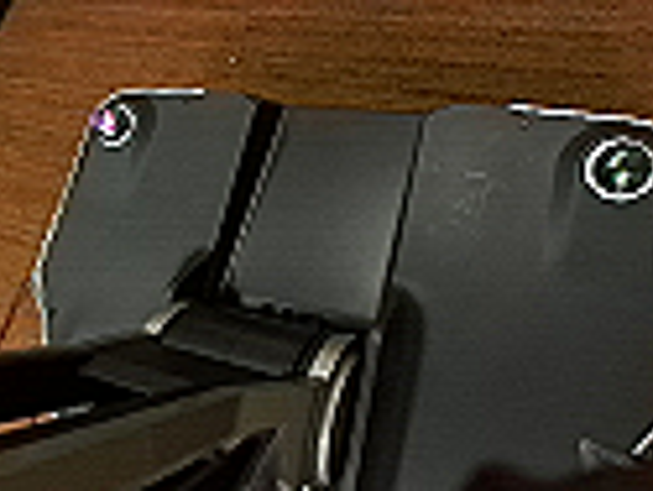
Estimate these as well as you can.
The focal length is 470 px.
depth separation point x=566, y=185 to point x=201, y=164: 13.6 cm.
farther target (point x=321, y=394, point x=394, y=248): Point x=394, y=248.
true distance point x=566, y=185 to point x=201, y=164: 37.4 cm.
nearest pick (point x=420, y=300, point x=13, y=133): Point x=420, y=300.
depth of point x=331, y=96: 80.8 cm.
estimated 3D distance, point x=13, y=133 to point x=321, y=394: 103.8 cm.
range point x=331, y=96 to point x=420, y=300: 50.5 cm.
